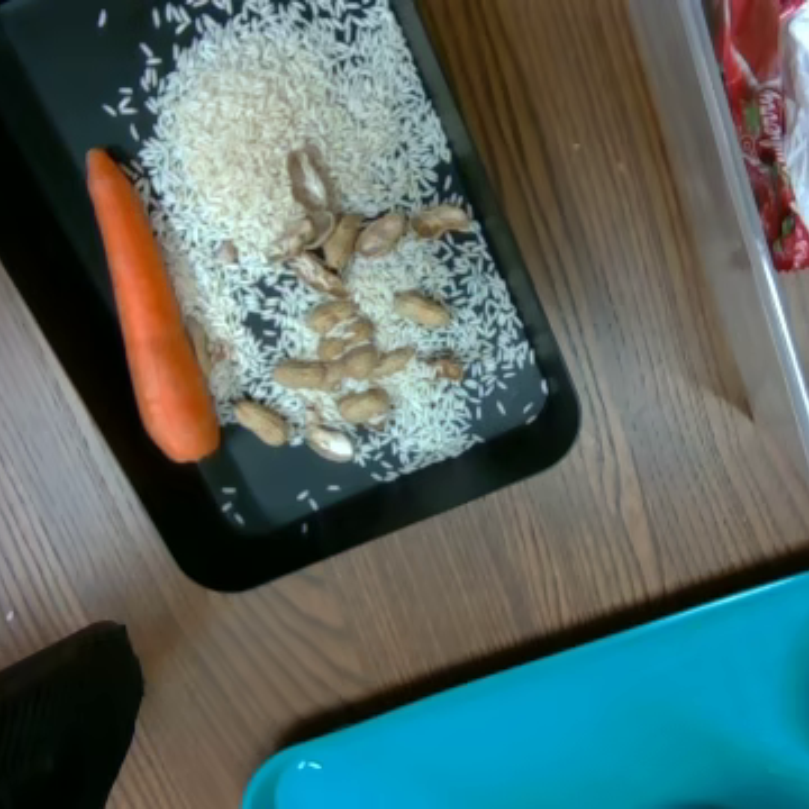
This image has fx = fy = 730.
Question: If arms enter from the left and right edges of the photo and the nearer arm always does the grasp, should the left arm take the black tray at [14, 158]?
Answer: yes

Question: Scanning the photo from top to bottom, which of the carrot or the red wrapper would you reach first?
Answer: the red wrapper

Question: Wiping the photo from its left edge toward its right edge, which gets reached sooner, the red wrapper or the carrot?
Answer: the carrot

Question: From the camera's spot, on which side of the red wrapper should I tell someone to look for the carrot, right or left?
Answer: left

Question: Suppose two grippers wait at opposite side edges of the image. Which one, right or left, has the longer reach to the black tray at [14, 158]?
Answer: right

